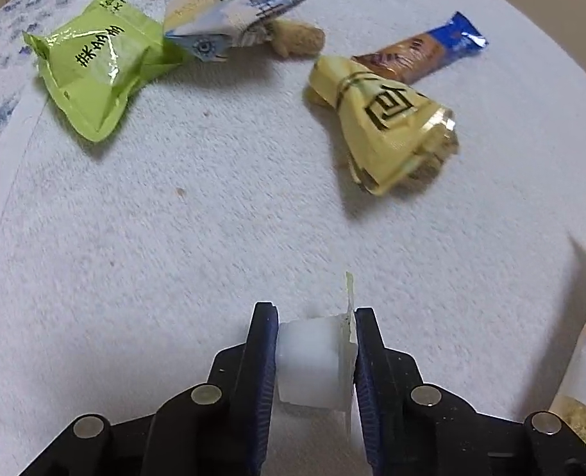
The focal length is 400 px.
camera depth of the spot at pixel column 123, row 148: 17.9 cm.
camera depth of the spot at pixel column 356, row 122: 17.0 cm.
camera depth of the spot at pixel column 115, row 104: 17.0 cm.
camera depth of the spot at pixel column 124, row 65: 16.8 cm.
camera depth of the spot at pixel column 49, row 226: 16.1 cm.
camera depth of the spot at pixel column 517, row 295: 19.3 cm.
